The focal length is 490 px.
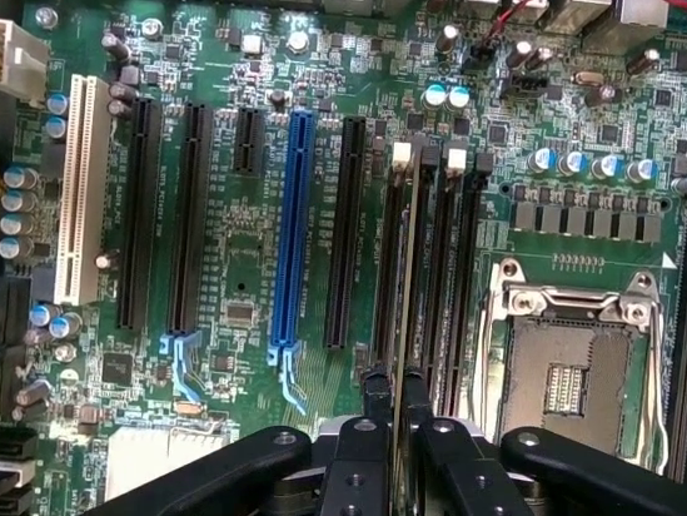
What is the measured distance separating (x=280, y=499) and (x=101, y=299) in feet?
0.450

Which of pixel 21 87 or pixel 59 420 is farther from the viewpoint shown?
pixel 59 420

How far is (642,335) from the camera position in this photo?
20.0 centimetres

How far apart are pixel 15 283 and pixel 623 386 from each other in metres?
0.246

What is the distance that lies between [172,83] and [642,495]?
0.198 m

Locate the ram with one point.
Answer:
(408, 268)

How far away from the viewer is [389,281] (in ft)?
0.648

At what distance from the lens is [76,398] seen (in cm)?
20.2

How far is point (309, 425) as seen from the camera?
0.203 meters

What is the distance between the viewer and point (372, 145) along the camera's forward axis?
19.7 cm

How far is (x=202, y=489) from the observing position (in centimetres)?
8.4

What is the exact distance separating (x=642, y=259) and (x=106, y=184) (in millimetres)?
220

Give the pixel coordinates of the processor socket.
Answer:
(568, 370)

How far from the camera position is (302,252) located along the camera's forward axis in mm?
196

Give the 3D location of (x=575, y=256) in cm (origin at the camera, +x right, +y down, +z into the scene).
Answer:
(9.5, -0.1, 19.9)

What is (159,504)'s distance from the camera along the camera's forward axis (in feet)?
0.261

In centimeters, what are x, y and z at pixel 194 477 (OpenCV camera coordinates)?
(-2.6, 3.8, 8.7)
